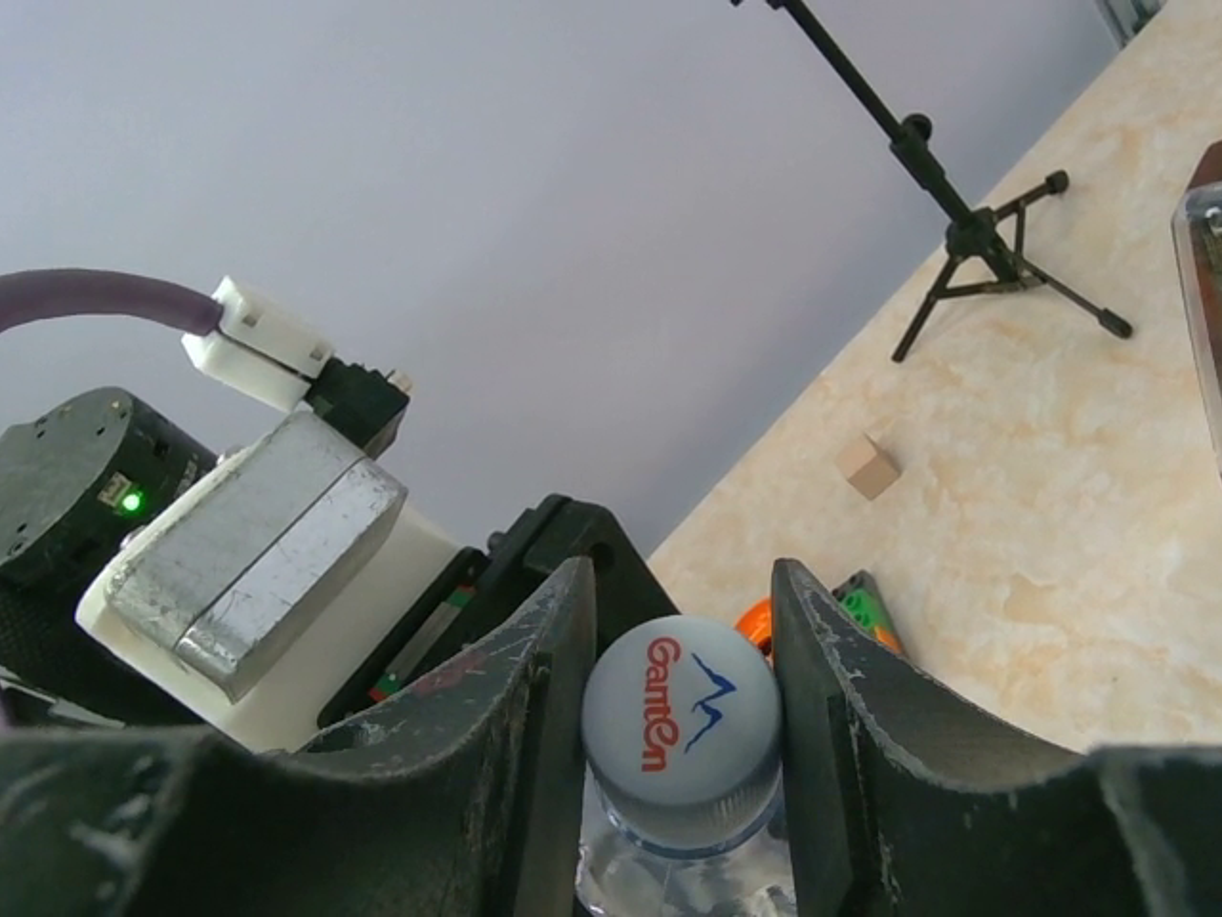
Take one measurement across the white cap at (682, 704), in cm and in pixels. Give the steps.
Actual size: about 3.3 cm
Edges: (682, 616), (682, 849)
Size in the image = 849 - 616 = 233 px
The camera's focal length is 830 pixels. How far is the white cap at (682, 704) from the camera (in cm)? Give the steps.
Depth = focal length * actual size / size in the image = 830 * 3.3 / 233 = 11.8 cm
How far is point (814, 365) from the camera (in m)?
0.803
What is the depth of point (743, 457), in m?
0.750
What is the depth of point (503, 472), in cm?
75.3
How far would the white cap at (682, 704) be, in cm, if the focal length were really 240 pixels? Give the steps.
Depth = focal length * actual size / size in the image = 240 * 3.3 / 233 = 3.4 cm
